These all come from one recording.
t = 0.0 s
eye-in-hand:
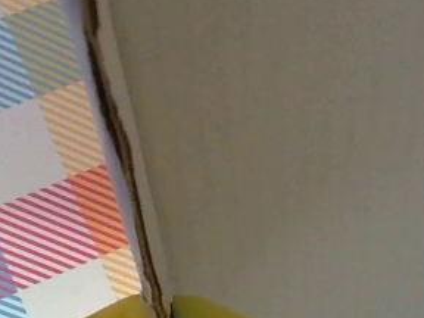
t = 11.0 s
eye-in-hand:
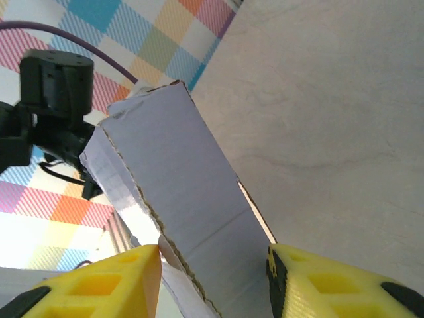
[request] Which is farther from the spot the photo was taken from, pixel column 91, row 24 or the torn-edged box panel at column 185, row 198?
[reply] pixel column 91, row 24
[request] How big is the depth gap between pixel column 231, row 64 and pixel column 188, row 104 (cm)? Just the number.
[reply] 54.4
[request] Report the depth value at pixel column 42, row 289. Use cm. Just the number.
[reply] 6.3
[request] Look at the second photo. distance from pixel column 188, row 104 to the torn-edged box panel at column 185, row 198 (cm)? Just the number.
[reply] 3.3
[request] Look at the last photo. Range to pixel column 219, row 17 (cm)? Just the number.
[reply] 74.2
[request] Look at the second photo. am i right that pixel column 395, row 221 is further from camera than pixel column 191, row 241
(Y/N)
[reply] Y
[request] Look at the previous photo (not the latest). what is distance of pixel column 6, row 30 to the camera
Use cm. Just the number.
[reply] 55.7
